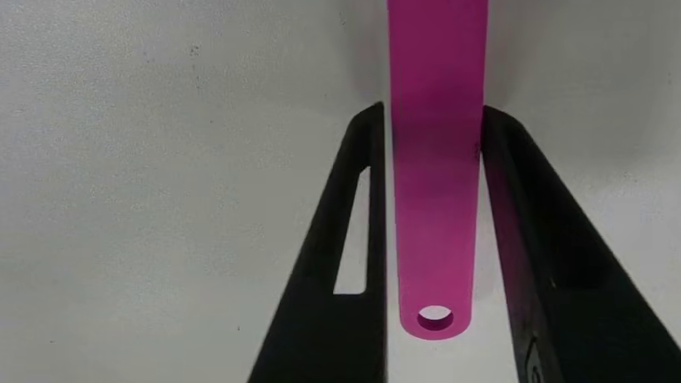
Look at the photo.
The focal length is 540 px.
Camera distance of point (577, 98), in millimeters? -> 119mm
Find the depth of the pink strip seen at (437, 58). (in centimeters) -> 10.1cm
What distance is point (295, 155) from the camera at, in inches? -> 5.4in
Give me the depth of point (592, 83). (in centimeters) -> 11.6cm
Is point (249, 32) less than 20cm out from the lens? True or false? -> true
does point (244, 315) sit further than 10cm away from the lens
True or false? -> true
